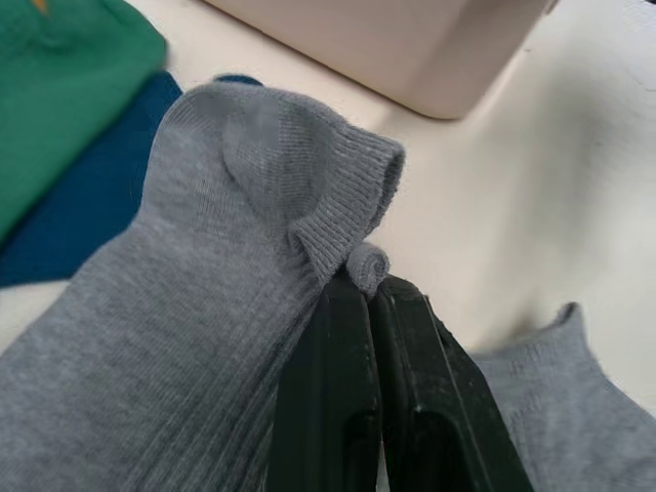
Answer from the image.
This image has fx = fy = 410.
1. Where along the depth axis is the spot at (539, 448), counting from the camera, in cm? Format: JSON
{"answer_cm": 10.1}
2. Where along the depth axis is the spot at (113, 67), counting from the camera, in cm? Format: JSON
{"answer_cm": 17.6}
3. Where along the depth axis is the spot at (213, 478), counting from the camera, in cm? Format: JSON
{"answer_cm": 7.4}
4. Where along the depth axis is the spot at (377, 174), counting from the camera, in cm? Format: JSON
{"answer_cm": 8.0}
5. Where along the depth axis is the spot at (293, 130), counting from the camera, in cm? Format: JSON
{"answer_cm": 9.8}
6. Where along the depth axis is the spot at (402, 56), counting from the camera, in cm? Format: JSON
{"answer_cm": 18.2}
